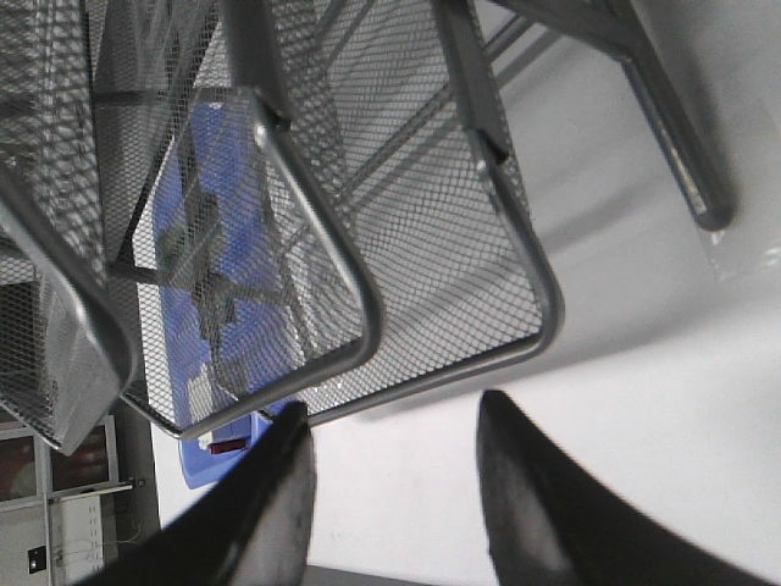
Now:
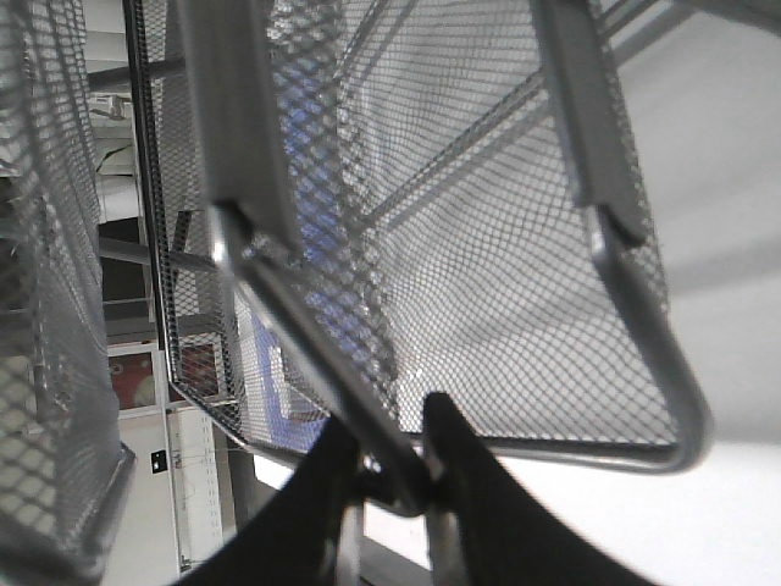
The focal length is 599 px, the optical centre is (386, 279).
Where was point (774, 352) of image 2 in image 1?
[613, 283]
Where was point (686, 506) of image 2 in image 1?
[562, 421]
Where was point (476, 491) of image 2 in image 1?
on the gripper
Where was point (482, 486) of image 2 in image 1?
on the gripper
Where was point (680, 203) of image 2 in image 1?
[545, 186]
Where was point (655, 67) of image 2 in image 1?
[524, 89]
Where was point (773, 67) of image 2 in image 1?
[600, 82]
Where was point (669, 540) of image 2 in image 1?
hidden
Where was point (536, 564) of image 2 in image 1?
on the gripper
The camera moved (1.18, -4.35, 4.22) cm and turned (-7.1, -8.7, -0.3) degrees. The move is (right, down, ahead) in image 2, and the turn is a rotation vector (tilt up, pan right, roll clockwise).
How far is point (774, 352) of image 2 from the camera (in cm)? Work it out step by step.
Same point in image 1: (613, 283)
Lens distortion: small
With the camera's turn undone = (613, 283) rotated by (7.1, 8.7, 0.3) degrees = (727, 207)
Disparity in y = 207 - 352 = -145 px
Pixels from centre = 207 - 279 = -72 px
Depth = (focal length * move down - pixels from centre * move ahead) / disparity = (599 * (-4.35) - (-72) * 4.22) / (-145) = (-2605.65 - (-303.84)) / (-145) = -2301.81 / (-145) = 15.9 cm
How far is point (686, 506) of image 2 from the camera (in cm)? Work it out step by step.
Same point in image 1: (562, 421)
Lens distortion: small
With the camera's turn undone = (562, 421) rotated by (7.1, 8.7, 0.3) degrees = (660, 351)
Disparity in y = 351 - 506 = -155 px
Pixels from centre = 351 - 279 = 72 px
Depth = (focal length * move down - pixels from centre * move ahead) / disparity = (599 * (-4.35) - 72 * 4.22) / (-155) = (-2605.65 - 303.84) / (-155) = -2909.49 / (-155) = 18.8 cm
